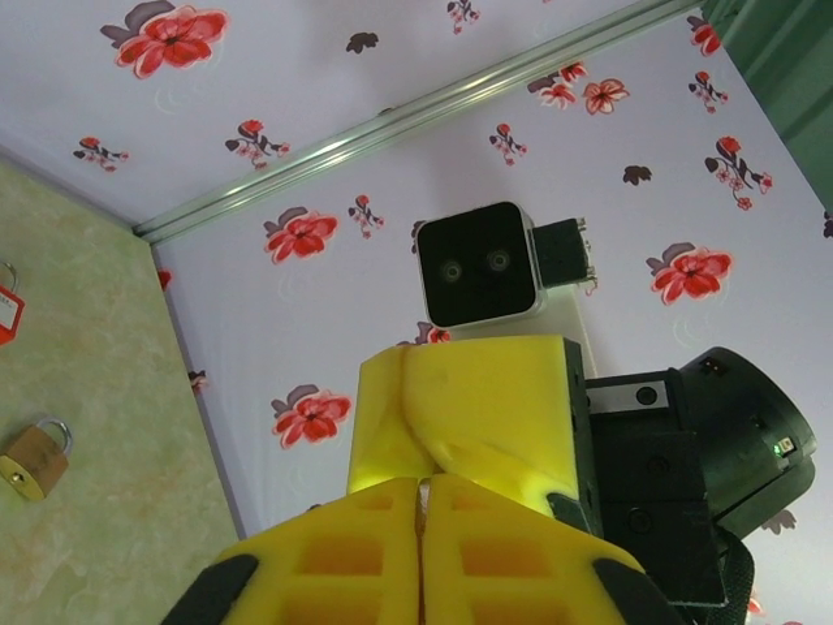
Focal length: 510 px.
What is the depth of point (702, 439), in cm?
20.0
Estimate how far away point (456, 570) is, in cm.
6.1
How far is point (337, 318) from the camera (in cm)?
76.7
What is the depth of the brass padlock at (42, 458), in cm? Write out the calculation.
Real size: about 4.7 cm
Edges: (16, 436), (62, 474)
Size in pixels = sqrt((62 - 16)^2 + (474 - 436)^2) = 60 px
Depth = focal length * real size / size in pixels = 510 * 4.7 / 60 = 40.0 cm
